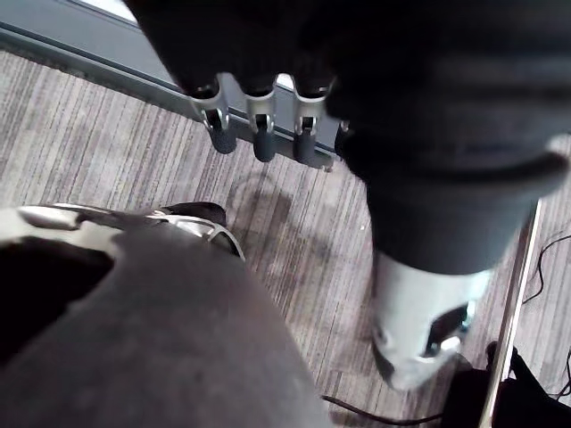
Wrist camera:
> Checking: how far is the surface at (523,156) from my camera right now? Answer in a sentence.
The distance from the camera to the surface at (523,156) is 0.052 m.
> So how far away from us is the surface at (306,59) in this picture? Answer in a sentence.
Measured from the camera, the surface at (306,59) is 0.073 m away.
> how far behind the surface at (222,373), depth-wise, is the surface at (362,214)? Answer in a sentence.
The distance from the camera to the surface at (362,214) minus the distance to the surface at (222,373) comes out to 0.567 m.
